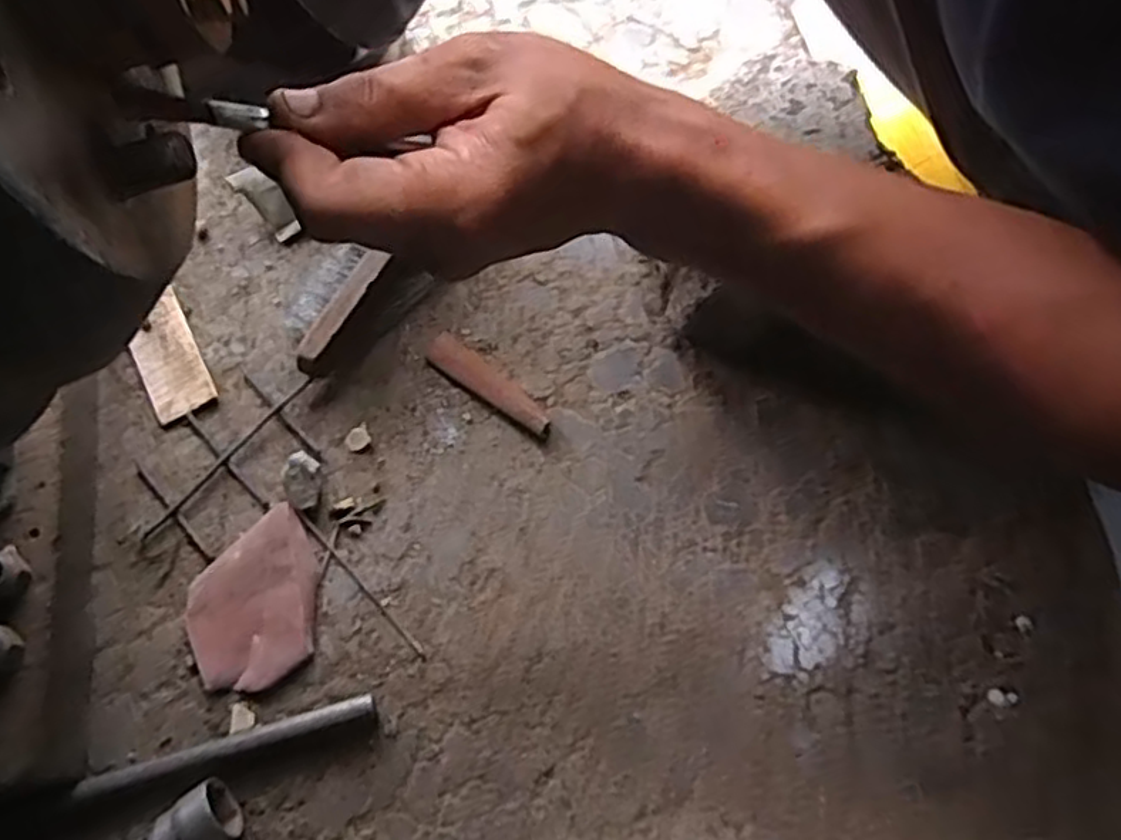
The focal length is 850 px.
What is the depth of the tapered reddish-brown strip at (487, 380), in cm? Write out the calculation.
Endpoints: (429, 342), (550, 428)
True size ≈ 10.6 cm
Size in pixels = √((550 - 429)² + (428 - 342)²) = 148 px
Distance = focal length · true size / size in pixels = 850 · 10.6 / 148 = 60.9 cm
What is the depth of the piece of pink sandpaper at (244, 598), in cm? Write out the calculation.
Endpoints: (273, 506), (271, 687)
True size ≈ 11.8 cm
Size in pixels = √((273 - 271)² + (687 - 506)²) = 181 px
Distance = focal length · true size / size in pixels = 850 · 11.8 / 181 = 55.4 cm
